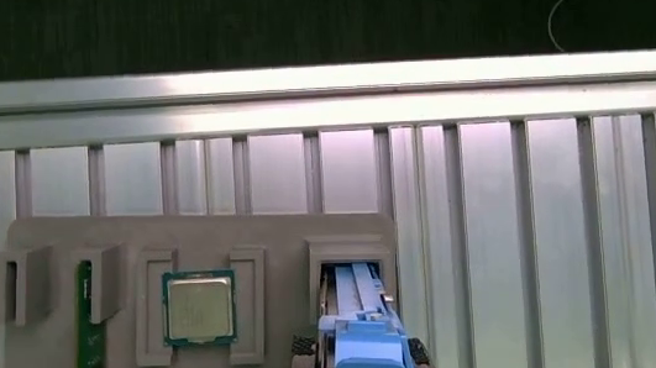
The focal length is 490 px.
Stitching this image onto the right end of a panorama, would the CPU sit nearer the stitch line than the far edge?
Yes
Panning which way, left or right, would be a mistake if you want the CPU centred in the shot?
Right
